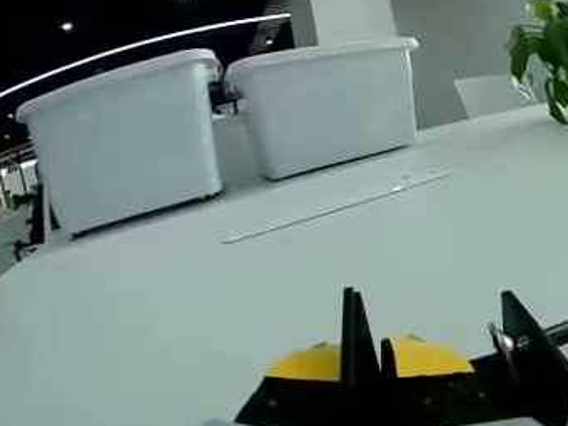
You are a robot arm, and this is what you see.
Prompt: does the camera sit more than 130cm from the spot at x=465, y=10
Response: yes

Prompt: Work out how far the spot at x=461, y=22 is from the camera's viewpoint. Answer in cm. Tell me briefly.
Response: Seen from the camera, the spot at x=461, y=22 lies at a depth of 262.4cm.

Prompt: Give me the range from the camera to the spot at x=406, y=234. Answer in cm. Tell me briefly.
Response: In this image, the depth of the spot at x=406, y=234 is roughly 27.3cm.

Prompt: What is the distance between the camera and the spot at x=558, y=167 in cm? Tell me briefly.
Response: The spot at x=558, y=167 lies at roughly 30.4cm from the camera.

